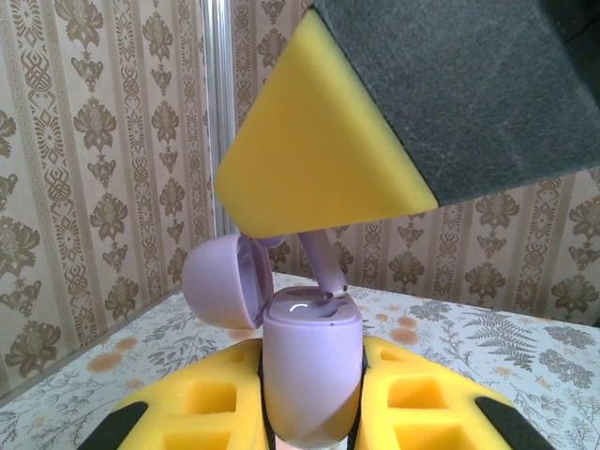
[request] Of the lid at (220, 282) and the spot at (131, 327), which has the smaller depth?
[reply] The lid at (220, 282) is closest.
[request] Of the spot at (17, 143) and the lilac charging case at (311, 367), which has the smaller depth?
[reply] The lilac charging case at (311, 367) is closest.
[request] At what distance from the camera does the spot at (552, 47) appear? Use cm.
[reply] Estimated at 5cm.
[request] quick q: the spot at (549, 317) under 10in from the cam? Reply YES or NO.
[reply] NO
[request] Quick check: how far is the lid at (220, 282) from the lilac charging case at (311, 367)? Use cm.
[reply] Straight line: 2cm.
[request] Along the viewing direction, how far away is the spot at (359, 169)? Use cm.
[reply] About 6cm from the camera.
